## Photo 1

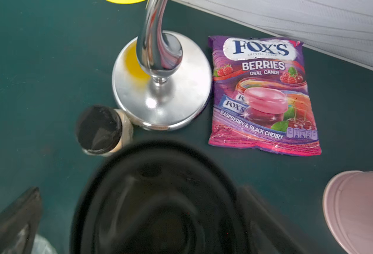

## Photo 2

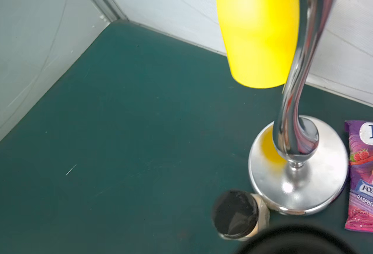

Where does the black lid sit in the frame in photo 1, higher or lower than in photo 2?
Higher.

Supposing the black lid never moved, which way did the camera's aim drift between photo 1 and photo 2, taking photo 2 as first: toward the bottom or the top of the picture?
The bottom.

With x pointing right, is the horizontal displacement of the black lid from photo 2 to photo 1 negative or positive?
Negative.

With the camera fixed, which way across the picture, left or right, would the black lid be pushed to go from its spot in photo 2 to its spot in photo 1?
Left.

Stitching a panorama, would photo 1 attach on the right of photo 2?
Yes.

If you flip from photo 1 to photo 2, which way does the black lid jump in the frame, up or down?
Down.

